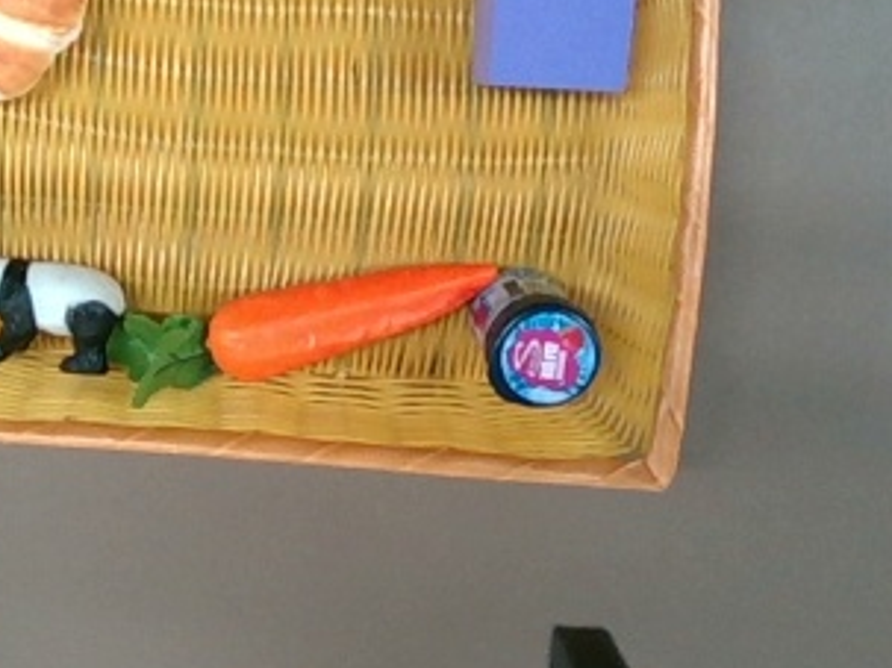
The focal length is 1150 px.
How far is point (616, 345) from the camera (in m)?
0.545
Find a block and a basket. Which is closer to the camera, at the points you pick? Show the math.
Block: pixel (557, 4), depth ~ 49.1 cm
Basket: pixel (263, 119), depth ~ 56.2 cm
Depths: 49.1 < 56.2
Closer to the camera: block
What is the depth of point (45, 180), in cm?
56.7
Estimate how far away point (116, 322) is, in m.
0.552
